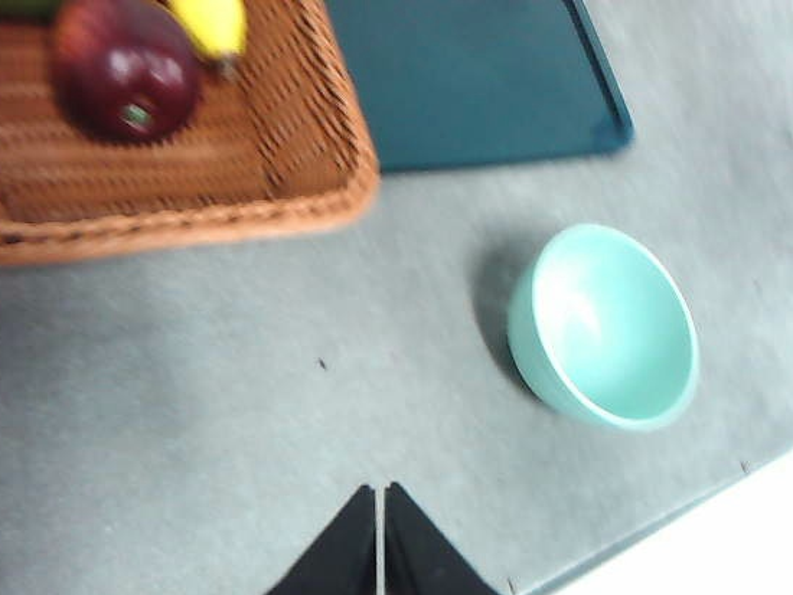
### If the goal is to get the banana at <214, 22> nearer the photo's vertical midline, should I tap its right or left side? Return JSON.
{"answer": "left"}

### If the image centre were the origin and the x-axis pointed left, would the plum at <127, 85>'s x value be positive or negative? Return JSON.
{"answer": "positive"}

